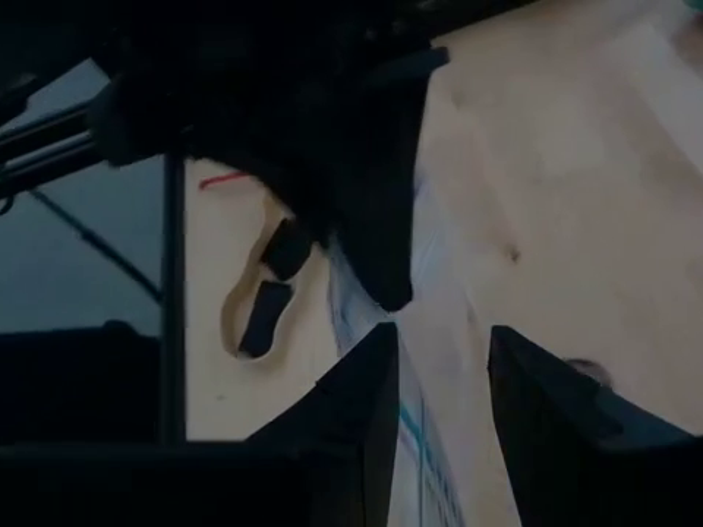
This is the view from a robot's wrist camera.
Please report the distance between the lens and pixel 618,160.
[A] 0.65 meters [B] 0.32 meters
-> [B]
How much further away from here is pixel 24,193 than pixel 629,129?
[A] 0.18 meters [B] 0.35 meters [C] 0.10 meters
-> [A]
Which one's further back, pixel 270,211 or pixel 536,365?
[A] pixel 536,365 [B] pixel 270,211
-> [B]
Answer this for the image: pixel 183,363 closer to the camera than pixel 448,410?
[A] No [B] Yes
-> [A]
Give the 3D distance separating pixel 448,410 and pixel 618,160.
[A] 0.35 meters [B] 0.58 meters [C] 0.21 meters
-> [C]
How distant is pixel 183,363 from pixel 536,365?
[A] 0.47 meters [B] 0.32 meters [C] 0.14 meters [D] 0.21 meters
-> [B]
